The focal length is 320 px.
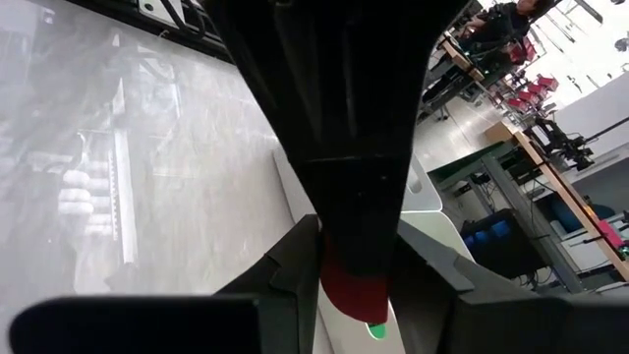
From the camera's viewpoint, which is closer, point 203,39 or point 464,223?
point 203,39

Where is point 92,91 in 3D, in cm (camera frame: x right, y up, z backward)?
(-19.0, 7.4, -27.4)

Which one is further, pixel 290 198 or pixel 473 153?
pixel 473 153

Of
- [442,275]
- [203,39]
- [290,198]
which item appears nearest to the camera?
[442,275]

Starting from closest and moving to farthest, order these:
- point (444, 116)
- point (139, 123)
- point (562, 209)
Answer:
point (139, 123)
point (562, 209)
point (444, 116)

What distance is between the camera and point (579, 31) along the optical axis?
391.8 cm

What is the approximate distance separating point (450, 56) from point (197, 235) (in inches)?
124.72

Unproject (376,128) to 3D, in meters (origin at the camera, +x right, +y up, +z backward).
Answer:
(0.012, 0.009, -0.061)

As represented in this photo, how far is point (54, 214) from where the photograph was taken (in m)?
0.21

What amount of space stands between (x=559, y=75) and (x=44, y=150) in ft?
17.06

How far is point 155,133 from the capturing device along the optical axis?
0.29 metres

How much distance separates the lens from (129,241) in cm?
22.6

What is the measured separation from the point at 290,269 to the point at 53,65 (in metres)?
0.31

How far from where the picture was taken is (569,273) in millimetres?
2182

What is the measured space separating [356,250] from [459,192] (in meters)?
3.39

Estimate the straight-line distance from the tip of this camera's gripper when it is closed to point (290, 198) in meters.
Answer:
0.23

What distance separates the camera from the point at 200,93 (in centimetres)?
36.2

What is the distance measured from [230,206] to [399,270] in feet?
0.78

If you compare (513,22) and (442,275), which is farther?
(513,22)

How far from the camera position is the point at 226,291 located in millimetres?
60

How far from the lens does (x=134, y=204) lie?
0.24 m

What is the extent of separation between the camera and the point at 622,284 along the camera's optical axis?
6.829ft

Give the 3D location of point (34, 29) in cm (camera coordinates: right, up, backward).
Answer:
(-23.8, 12.6, -27.2)

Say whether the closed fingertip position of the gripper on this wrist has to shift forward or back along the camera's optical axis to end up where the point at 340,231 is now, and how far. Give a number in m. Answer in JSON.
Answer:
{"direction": "back", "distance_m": 0.030}

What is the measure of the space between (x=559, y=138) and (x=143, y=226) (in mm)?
3320

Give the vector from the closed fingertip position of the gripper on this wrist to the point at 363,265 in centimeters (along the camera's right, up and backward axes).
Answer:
(0.3, -0.5, 2.2)

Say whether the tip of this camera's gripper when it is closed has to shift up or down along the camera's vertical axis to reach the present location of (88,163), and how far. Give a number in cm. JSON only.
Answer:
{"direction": "up", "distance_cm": 2.9}
